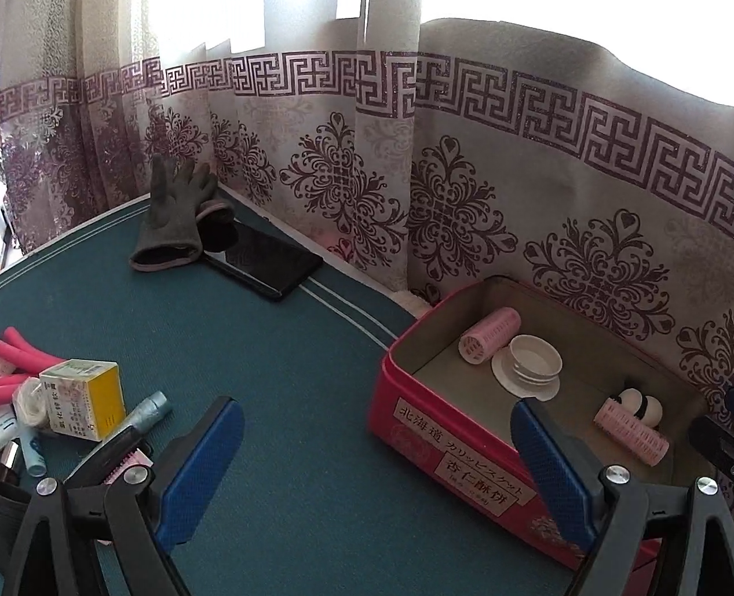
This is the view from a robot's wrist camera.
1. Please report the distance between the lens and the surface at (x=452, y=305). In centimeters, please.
27.2 centimeters
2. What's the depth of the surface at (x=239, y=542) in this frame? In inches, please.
6.6 inches
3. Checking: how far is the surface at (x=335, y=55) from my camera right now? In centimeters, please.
30.1 centimeters
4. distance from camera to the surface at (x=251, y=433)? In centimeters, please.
22.7 centimeters
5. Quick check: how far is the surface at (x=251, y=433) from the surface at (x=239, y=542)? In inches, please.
3.1 inches
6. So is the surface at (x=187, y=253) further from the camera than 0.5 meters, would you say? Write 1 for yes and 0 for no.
0
